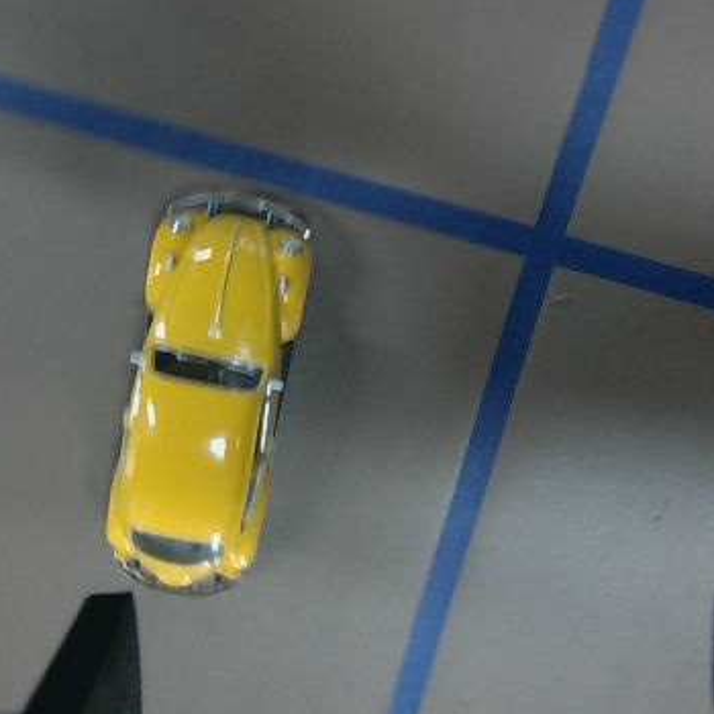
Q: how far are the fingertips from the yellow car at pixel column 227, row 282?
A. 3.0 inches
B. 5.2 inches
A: B
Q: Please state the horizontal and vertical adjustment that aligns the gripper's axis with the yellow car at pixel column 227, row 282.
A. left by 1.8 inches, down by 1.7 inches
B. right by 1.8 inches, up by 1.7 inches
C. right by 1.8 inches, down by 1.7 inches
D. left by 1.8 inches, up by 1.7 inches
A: D
